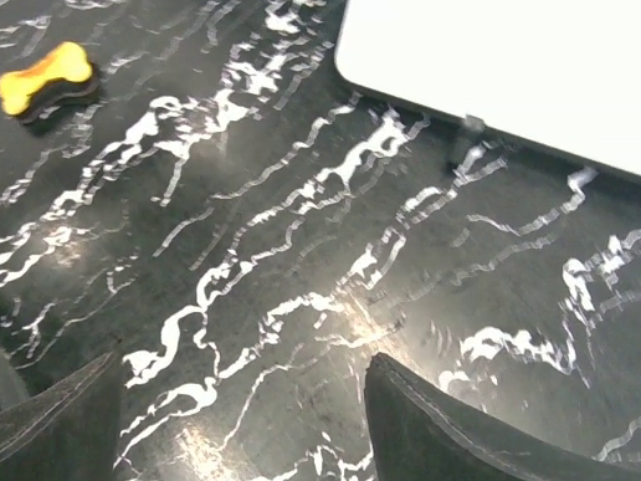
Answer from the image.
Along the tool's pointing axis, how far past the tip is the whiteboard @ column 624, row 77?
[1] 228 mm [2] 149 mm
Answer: [1] 228 mm
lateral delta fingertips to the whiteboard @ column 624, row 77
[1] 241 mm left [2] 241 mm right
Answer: [2] 241 mm right
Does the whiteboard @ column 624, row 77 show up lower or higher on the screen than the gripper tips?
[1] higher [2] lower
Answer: [1] higher
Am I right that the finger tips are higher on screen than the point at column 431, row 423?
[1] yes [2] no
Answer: [1] yes
